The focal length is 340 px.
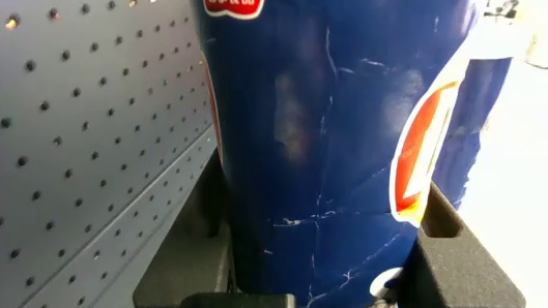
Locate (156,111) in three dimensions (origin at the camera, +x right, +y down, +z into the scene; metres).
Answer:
(-0.125, -0.046, 0.365)

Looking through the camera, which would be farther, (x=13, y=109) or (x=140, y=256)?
(x=140, y=256)

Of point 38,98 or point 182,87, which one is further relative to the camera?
point 182,87

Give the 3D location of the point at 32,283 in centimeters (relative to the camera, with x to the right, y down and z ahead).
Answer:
(-17.1, 9.2, 24.7)

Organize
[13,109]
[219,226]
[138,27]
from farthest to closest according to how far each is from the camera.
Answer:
1. [138,27]
2. [13,109]
3. [219,226]

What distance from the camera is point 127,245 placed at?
0.34 m

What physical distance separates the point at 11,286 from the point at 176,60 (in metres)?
0.26

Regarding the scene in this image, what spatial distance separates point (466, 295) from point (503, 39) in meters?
0.16

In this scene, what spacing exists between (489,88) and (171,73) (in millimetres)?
312

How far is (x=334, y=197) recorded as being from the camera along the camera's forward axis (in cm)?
6.8

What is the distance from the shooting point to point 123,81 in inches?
12.47

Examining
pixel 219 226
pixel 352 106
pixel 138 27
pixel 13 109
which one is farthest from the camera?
pixel 138 27

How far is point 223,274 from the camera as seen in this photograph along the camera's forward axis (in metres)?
0.07

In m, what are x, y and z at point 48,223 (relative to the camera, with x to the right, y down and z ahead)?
(-0.168, 0.052, 0.259)

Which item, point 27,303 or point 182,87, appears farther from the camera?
point 182,87

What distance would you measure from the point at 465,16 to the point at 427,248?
48mm

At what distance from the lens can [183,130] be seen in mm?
419

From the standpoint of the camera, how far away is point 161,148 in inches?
14.91

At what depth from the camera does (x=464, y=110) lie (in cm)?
19.6

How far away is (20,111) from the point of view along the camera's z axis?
22.8 cm

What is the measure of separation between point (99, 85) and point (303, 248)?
0.908ft

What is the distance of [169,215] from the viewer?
0.41m
